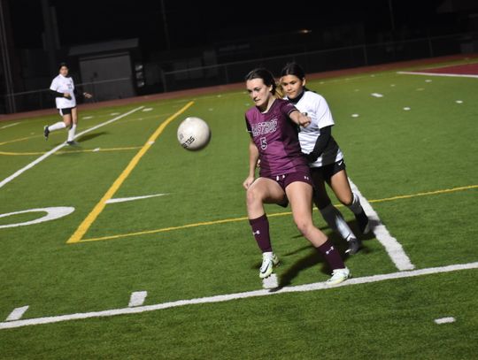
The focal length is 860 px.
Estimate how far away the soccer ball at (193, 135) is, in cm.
766.0
